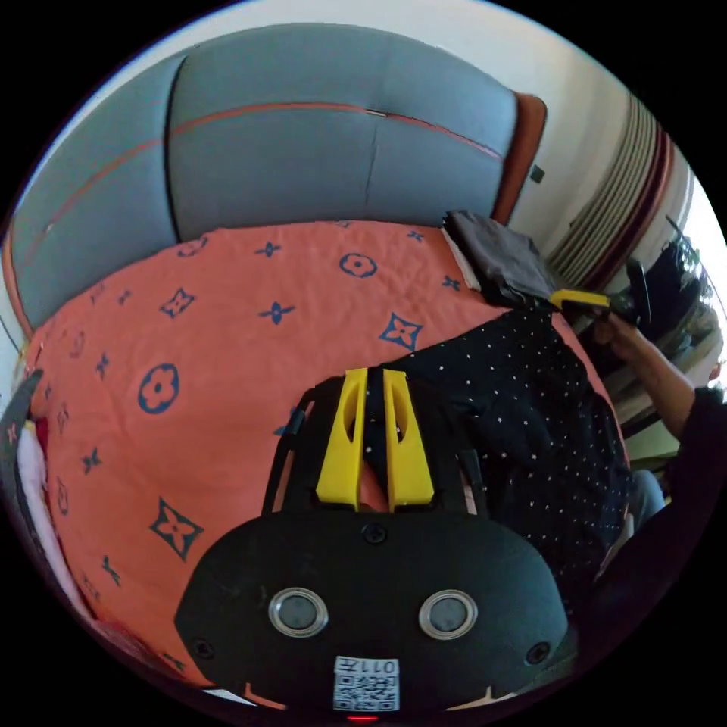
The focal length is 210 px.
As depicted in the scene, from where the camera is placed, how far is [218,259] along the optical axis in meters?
0.317

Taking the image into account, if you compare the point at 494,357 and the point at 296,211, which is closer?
the point at 494,357

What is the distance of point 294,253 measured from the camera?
354 millimetres

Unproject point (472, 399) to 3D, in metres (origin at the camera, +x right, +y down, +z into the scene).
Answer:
(0.128, 0.037, 0.238)

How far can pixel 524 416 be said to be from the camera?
0.235m

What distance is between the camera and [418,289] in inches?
14.44

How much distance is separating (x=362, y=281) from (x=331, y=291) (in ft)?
0.206

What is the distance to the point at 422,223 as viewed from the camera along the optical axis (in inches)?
20.58

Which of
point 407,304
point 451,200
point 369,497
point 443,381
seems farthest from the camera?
point 451,200

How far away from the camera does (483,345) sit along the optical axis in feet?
0.985

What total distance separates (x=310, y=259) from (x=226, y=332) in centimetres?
20.2

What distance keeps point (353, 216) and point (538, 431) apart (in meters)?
0.588

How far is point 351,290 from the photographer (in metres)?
0.334

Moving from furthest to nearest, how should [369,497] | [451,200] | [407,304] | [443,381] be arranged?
[451,200] > [407,304] > [443,381] > [369,497]

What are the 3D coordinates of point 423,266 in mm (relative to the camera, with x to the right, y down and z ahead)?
(120, -214, 408)

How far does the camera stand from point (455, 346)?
29.1 centimetres

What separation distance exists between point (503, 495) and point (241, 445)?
0.291 m

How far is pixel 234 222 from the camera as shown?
36.6 centimetres

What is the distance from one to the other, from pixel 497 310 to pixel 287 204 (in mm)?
520

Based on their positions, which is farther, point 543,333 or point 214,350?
point 543,333

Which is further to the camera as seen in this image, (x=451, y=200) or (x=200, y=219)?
(x=451, y=200)

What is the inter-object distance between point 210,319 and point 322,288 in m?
0.180

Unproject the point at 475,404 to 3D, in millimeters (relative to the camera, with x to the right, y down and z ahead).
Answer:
(132, 42, 235)
